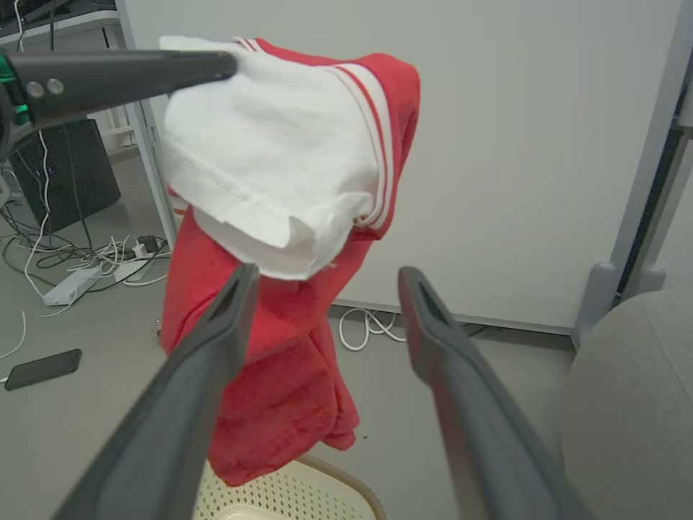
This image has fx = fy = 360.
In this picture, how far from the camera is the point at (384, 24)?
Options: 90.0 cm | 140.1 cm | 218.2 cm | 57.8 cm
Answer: 57.8 cm
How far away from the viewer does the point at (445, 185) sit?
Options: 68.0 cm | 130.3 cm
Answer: 68.0 cm
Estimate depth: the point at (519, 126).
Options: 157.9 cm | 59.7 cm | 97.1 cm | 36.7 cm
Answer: 59.7 cm
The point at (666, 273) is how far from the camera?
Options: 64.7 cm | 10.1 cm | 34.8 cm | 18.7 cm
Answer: 64.7 cm
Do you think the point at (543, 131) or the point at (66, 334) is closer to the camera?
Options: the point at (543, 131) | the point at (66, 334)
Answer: the point at (543, 131)
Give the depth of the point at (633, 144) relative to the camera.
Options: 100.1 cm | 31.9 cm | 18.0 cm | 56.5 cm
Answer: 56.5 cm
